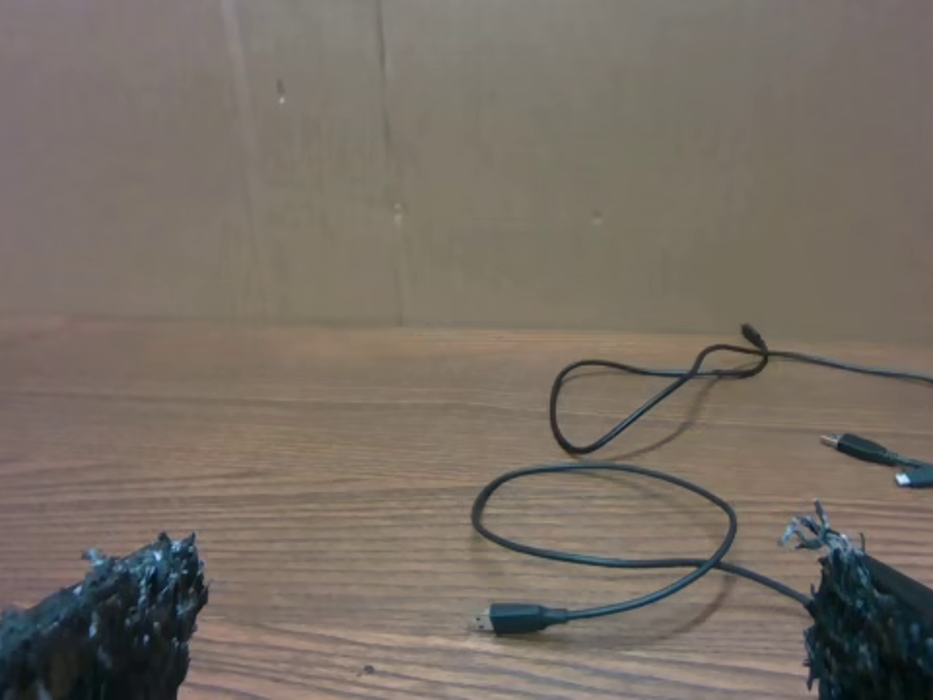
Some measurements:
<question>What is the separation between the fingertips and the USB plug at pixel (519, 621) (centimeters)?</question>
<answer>approx. 22.7 cm</answer>
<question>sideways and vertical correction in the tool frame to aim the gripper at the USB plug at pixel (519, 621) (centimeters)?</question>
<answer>right by 0.2 cm, down by 17.3 cm</answer>
